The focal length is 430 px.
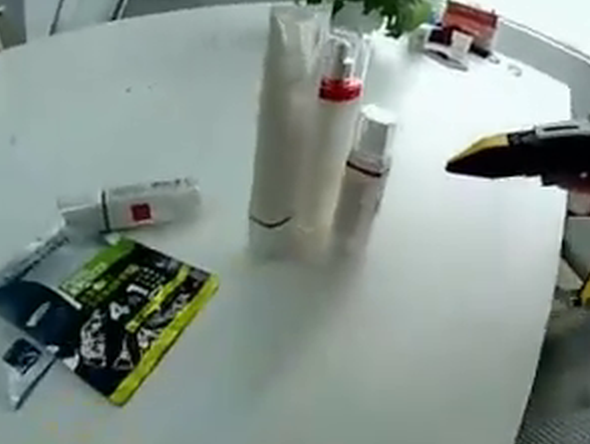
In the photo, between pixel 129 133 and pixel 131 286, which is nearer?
pixel 131 286

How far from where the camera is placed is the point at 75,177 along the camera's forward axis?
15.44 inches

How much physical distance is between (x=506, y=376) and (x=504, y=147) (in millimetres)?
163

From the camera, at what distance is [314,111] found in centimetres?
28.7

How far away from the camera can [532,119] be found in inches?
33.53

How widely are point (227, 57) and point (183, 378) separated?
693mm

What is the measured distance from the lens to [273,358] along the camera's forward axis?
0.257 m

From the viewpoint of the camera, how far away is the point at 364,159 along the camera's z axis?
0.292m

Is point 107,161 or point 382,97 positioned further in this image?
point 382,97

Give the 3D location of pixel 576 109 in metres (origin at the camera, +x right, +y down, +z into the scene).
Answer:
(1.555, -0.690, 1.943)

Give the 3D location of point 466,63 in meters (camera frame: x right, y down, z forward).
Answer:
(0.531, -0.520, 1.205)

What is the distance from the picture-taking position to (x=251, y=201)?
1.011ft

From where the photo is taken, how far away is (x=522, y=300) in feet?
1.096

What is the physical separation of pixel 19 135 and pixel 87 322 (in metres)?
0.352

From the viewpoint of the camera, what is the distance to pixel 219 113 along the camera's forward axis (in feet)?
1.791

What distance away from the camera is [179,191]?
342 millimetres

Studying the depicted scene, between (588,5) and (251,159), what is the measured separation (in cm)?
236.8

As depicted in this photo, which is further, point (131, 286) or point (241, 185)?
point (241, 185)

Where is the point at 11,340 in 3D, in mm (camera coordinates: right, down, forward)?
(-192, 72, 230)

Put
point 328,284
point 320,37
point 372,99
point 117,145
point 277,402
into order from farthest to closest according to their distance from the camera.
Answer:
point 372,99 > point 117,145 > point 328,284 > point 320,37 > point 277,402

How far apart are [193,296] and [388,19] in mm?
972

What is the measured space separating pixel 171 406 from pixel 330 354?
0.107 m

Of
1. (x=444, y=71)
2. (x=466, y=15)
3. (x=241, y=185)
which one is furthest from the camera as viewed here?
(x=466, y=15)
